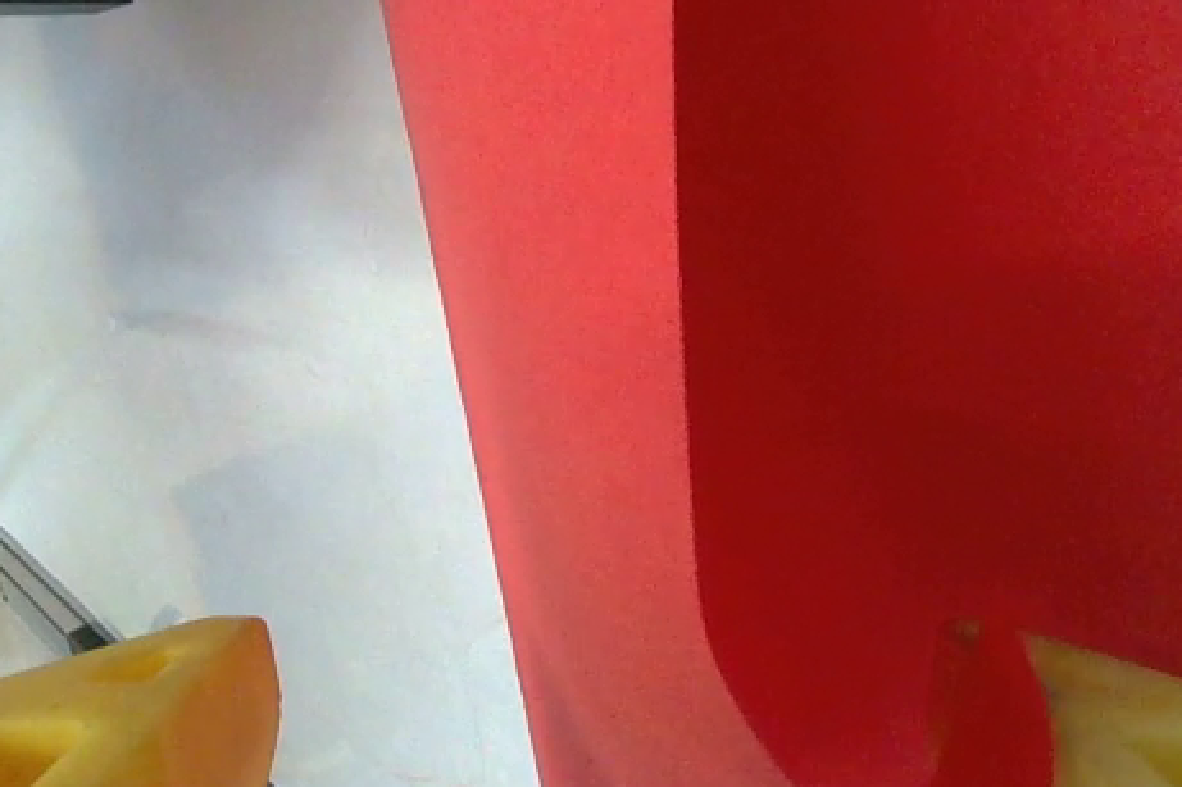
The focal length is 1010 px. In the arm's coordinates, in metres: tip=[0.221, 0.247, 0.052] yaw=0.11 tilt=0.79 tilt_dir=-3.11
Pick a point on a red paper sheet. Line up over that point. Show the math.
Red paper sheet: at (865, 326)
Spot straight below the gripper: (826, 508)
Offset right in the image ~ 0.002 m
Offset up in the image ~ 0.024 m
Image right, in the arm's axes = (cos(yaw), sin(yaw)) = (cos(0.11), sin(0.11)) = (0.994, 0.110)
Image up, in the arm's axes = (-sin(yaw), cos(yaw)) = (-0.110, 0.994)
Move = offset right * image right + offset up * image up = 0.002 * (0.994, 0.110) + 0.024 * (-0.110, 0.994) = (-0.001, 0.024) m
New position = tip + move = (0.221, 0.247) + (-0.001, 0.024) = (0.220, 0.271) m
Length of the move = sqrt((-0.001)**2 + 0.024**2) = 0.024 m
Lined up already (within 0.02 m)? 0.024 >= 0.02, so no
